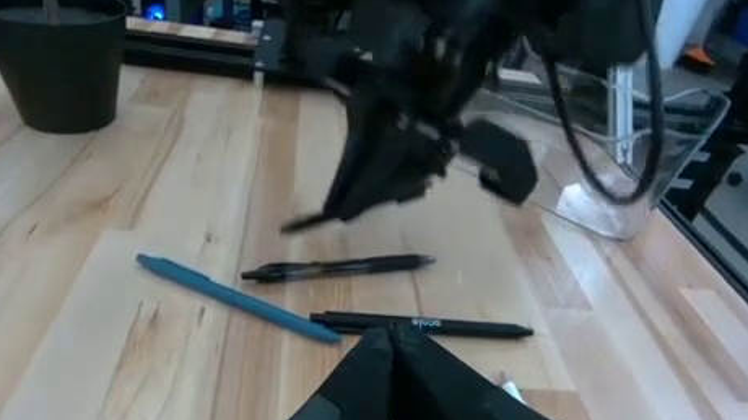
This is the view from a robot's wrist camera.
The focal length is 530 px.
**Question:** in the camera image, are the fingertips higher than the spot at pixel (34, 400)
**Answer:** Yes.

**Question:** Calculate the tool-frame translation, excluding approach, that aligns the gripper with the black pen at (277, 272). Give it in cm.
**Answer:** Go 5.2 centimeters left and 7.7 centimeters down.

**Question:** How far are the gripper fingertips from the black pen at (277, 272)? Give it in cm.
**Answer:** Around 25.2 centimeters to the black pen at (277, 272).

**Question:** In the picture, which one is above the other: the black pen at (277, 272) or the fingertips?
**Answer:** In the picture, the black pen at (277, 272) is above the fingertips.

